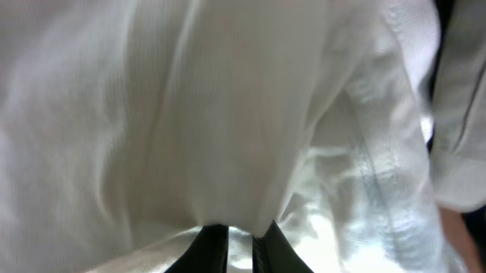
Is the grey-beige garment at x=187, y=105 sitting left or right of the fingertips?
left
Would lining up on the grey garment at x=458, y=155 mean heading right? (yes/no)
Yes.
